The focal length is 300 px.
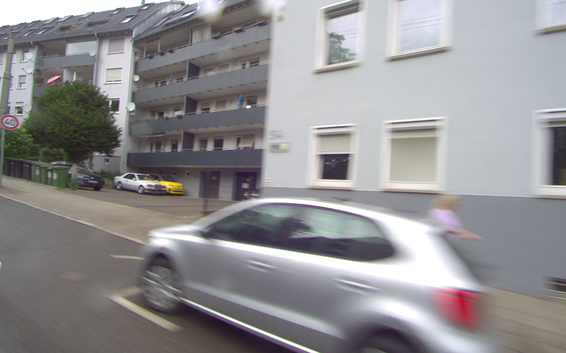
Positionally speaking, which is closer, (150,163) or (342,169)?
(342,169)

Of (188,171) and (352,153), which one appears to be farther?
(188,171)

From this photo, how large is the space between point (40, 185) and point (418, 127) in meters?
17.9

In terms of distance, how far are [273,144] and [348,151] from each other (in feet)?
6.83

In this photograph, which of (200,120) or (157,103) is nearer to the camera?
(200,120)

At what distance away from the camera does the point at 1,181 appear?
1526 cm

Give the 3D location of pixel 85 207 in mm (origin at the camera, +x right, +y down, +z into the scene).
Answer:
(-6688, 1020, 10206)

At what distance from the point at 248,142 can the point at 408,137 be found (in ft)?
53.9

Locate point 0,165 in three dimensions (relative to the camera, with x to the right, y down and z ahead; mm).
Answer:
(-17080, -640, 18352)

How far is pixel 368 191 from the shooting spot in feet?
22.3

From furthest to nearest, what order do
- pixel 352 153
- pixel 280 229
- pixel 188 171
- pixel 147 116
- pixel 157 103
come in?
pixel 147 116 > pixel 157 103 > pixel 188 171 > pixel 352 153 > pixel 280 229

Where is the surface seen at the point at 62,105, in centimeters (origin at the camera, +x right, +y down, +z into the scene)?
(-1511, -471, 2095)

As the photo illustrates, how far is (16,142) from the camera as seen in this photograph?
61.6 ft

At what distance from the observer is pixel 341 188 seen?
7198 mm

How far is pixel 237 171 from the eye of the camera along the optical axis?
2258 centimetres

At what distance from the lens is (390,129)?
265 inches

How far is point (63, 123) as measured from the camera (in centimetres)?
2088

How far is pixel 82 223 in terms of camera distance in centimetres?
782

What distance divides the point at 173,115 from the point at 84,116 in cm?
706

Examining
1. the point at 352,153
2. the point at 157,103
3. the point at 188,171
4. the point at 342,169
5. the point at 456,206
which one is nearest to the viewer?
the point at 456,206

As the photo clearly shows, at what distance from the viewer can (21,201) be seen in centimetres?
1030

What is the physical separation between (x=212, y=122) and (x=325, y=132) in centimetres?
1641

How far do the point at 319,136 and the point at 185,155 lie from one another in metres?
18.0
